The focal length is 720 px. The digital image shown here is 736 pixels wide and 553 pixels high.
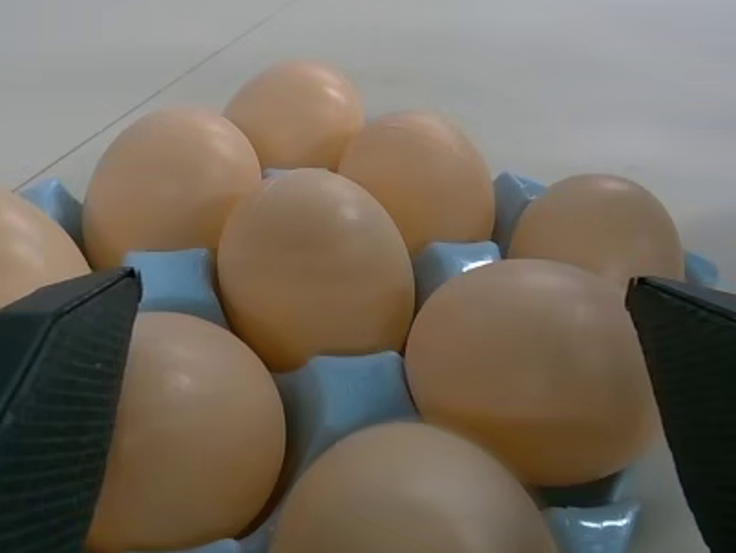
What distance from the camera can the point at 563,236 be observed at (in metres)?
0.160

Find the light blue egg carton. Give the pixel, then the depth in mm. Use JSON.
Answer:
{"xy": [336, 402], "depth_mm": 121}

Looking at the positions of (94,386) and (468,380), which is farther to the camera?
(468,380)

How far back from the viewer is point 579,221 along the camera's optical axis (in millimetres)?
160

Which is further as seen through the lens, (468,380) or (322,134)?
(322,134)

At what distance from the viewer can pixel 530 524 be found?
0.097 m

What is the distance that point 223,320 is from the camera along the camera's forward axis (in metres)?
0.138

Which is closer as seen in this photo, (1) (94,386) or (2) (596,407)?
(1) (94,386)

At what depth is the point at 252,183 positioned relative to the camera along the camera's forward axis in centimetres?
16.0

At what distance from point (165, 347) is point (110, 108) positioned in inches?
7.61

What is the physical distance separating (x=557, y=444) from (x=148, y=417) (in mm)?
63

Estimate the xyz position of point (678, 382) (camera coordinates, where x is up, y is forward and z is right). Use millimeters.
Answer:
(-13, 89, 38)

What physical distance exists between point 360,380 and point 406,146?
0.067 meters

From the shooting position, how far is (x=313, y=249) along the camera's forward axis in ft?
0.450

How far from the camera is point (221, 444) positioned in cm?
10.7

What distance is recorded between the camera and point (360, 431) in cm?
11.2

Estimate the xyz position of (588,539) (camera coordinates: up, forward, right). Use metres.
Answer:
(-0.038, 0.106, 0.032)

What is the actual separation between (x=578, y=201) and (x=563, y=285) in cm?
4.6
